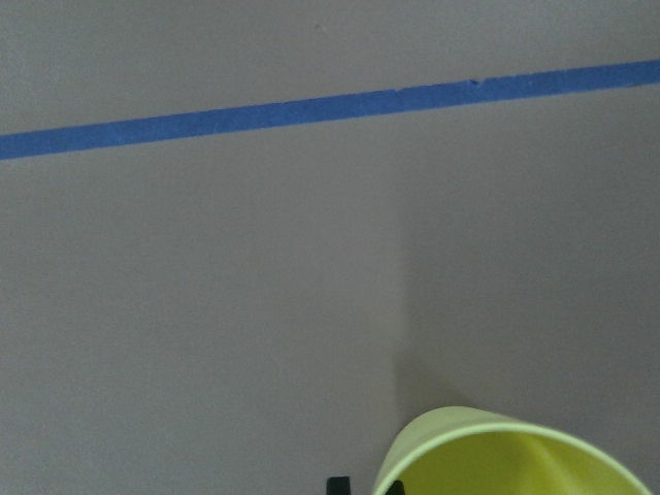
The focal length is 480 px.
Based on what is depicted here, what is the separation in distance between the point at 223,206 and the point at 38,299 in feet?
0.269

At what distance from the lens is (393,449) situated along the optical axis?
0.597 ft

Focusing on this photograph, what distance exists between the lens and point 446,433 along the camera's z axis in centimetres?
16.8

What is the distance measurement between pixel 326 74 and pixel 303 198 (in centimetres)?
5.1

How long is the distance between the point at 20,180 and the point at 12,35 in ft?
0.193

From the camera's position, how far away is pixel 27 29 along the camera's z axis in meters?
0.191

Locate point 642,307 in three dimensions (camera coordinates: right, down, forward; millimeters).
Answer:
(126, 23, 193)

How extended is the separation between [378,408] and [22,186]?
16.8cm

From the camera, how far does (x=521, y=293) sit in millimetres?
193

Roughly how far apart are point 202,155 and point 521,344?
0.487ft

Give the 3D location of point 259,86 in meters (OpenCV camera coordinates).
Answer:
(-0.029, -0.066, 0.192)

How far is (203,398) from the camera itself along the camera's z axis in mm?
190

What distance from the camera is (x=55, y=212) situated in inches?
7.51

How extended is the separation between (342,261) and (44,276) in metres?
0.119

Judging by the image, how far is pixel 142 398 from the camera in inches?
7.49

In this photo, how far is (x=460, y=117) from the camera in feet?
0.635

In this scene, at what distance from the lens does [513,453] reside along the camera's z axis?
0.640 ft

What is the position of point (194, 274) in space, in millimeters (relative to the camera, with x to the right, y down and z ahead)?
(-54, 10, 191)
